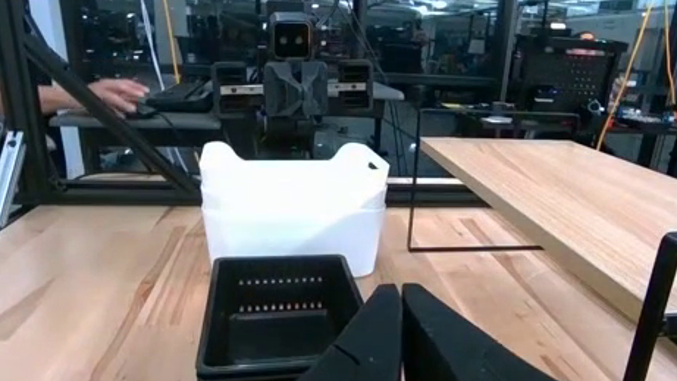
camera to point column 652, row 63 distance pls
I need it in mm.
Around 3634 mm
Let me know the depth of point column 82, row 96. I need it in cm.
Around 70.3 cm
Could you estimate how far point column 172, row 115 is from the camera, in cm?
Around 119.3 cm
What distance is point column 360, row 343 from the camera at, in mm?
Around 72 mm
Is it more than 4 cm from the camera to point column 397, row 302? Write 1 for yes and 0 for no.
1
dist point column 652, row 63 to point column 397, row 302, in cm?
Around 441.3 cm
